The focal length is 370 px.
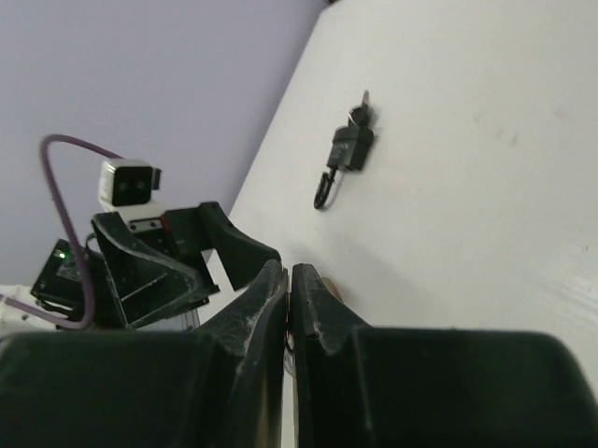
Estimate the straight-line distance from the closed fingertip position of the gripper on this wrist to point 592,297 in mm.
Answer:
158

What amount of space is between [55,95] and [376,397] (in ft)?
2.803

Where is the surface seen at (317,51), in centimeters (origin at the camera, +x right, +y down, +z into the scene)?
(4.1, -33.7, 72.6)

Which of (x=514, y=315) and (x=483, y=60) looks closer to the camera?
(x=514, y=315)

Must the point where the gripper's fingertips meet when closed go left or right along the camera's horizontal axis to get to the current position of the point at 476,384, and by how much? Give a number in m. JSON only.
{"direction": "right", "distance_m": 0.018}

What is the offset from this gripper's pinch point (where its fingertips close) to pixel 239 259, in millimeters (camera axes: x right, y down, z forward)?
(-52, 18, 201)

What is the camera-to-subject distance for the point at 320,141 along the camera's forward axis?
1.811ft

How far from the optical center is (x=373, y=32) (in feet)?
1.741

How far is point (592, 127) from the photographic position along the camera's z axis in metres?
0.215

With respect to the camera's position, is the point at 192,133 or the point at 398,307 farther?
the point at 192,133

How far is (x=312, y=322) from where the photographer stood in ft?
0.268

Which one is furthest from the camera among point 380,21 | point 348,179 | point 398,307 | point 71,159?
point 71,159

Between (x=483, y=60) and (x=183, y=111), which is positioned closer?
(x=483, y=60)

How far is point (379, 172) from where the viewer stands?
0.388 meters

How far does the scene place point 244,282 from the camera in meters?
0.352

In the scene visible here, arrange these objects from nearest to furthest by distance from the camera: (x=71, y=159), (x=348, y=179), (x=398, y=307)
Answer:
(x=398, y=307)
(x=348, y=179)
(x=71, y=159)

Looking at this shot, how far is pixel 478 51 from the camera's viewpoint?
1.060 feet

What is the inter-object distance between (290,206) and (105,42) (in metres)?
0.505

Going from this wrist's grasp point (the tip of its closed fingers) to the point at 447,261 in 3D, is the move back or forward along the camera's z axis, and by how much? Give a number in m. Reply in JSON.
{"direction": "forward", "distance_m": 0.121}

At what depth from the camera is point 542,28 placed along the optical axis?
0.273m

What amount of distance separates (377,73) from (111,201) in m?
0.353

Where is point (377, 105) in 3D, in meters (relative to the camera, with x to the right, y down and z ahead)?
(0.097, -0.140, 0.443)

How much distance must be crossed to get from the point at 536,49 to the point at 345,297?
257 millimetres

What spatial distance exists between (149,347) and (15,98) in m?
0.856

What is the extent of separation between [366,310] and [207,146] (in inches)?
24.11

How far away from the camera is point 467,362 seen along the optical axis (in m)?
0.032

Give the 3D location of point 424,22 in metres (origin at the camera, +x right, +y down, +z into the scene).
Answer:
(0.148, -0.230, 0.420)
